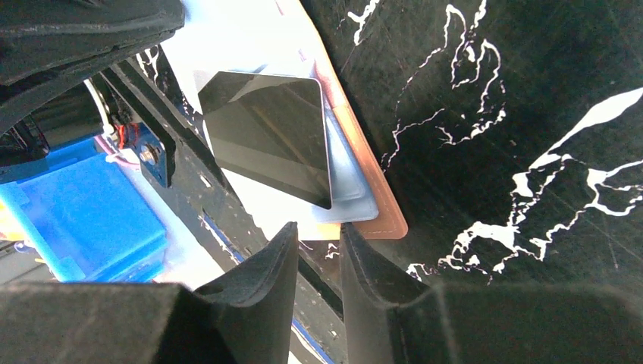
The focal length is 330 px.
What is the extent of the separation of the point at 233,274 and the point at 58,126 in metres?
0.266

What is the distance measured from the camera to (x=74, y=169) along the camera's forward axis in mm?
385

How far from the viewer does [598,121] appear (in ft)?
0.250

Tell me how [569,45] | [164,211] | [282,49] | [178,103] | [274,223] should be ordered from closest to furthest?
1. [569,45]
2. [282,49]
3. [274,223]
4. [178,103]
5. [164,211]

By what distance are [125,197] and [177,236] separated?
8.5cm

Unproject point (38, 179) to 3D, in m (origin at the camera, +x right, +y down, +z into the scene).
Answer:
(-0.316, -0.007, 0.362)

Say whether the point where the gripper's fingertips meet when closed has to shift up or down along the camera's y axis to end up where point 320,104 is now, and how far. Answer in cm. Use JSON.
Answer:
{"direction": "up", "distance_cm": 4.9}

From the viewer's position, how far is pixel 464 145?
0.101 meters

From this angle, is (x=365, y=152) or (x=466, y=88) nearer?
(x=466, y=88)

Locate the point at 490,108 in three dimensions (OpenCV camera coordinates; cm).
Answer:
(4.7, -2.1, 9.1)

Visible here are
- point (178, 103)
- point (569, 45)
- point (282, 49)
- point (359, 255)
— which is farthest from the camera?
point (178, 103)

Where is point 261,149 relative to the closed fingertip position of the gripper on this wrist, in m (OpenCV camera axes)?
(-0.027, -0.036, 0.006)

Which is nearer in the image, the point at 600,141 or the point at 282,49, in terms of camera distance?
the point at 600,141

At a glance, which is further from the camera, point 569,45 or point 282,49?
point 282,49

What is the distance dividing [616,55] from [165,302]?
0.095 meters

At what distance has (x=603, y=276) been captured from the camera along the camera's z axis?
9.3 centimetres

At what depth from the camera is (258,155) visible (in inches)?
6.23

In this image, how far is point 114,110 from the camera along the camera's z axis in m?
0.285

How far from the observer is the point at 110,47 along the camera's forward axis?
0.390ft

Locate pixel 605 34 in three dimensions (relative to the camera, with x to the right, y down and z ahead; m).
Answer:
(0.060, -0.032, 0.068)

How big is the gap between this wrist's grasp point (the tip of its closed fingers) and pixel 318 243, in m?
0.038

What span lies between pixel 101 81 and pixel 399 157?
0.272 metres

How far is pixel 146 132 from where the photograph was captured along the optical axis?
0.272 m

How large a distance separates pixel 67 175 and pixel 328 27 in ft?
1.318

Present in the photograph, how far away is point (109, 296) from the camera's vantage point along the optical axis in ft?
0.109

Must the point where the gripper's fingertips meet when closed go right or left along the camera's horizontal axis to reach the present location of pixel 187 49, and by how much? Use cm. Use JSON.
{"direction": "left", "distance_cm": 6.4}
